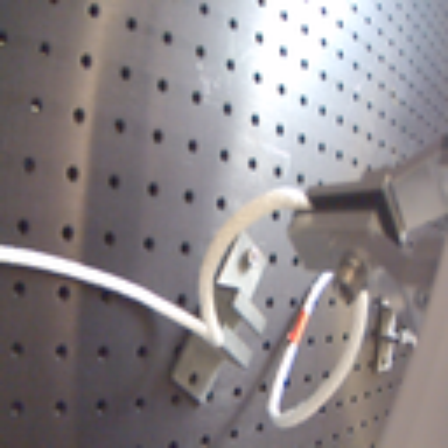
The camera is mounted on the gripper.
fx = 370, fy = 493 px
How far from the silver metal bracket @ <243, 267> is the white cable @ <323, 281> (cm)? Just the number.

8.8

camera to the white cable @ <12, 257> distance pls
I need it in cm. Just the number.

16.4

